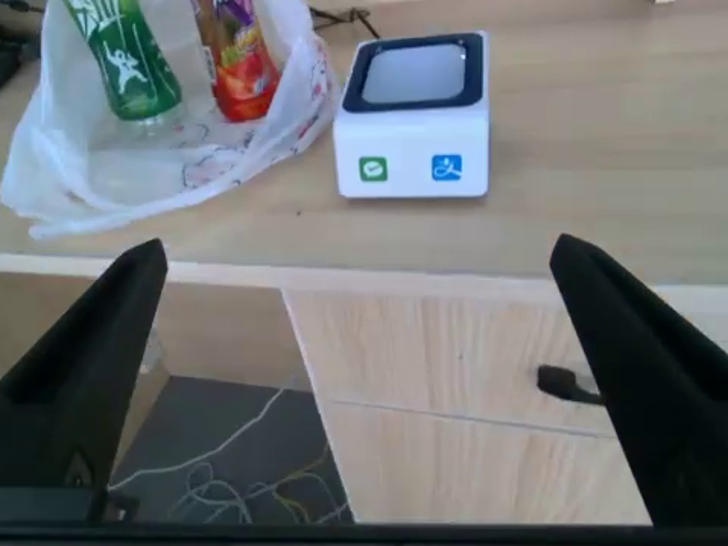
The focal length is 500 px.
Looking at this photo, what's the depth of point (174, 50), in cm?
About 52.0 centimeters
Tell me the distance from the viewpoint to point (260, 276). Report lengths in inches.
About 13.0 inches
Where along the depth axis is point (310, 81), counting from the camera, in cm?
About 43.6 centimeters
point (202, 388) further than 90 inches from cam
No
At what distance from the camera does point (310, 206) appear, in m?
About 0.367 meters
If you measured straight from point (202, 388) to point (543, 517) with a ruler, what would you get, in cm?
About 104.8 centimeters
